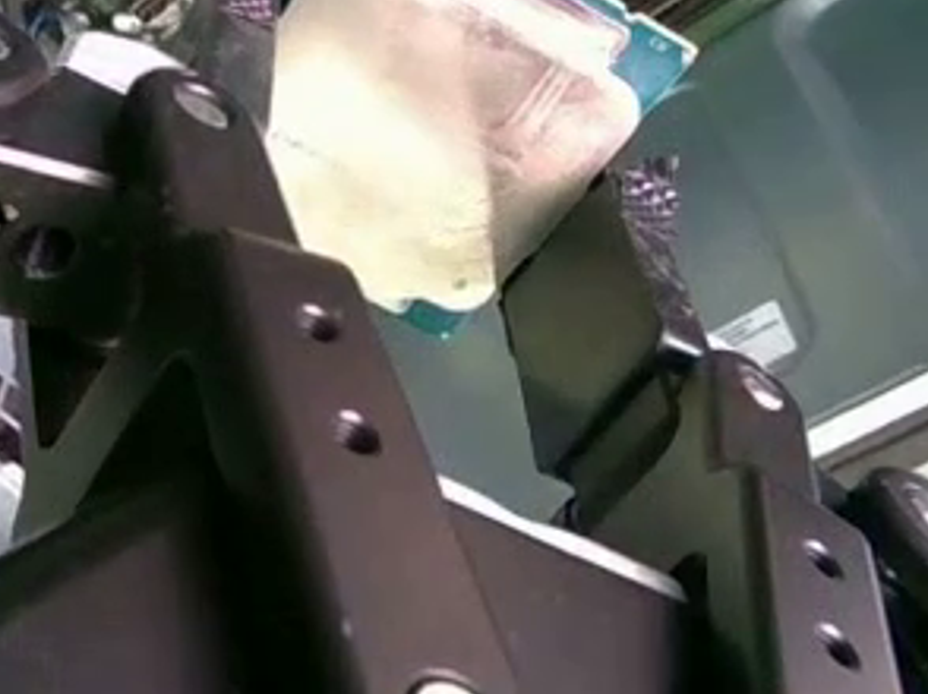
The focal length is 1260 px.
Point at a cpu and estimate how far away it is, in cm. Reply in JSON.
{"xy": [456, 118], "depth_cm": 14.4}
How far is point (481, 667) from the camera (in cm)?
6.7
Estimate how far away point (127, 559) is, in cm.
7.1
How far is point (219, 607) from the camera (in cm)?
7.1
